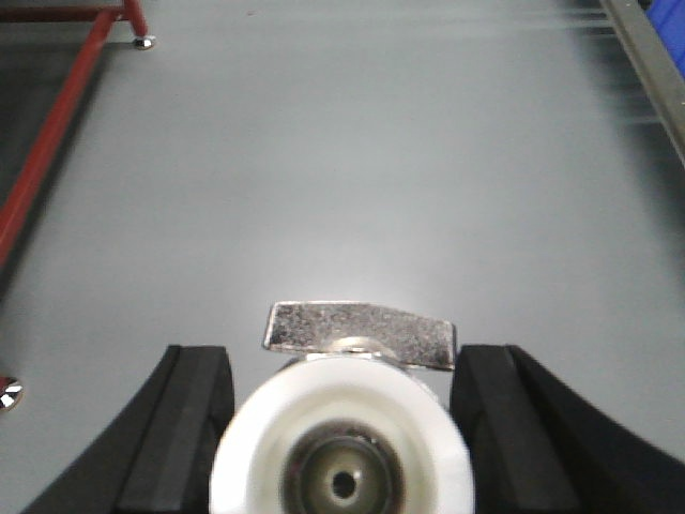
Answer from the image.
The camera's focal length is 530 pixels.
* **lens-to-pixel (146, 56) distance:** 6.2 feet
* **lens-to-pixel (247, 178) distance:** 5.1 feet
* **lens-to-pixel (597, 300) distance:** 4.3 feet
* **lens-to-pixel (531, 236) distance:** 4.8 feet
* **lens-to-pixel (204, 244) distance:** 4.6 feet
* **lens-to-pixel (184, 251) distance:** 4.5 feet
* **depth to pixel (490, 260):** 4.6 feet
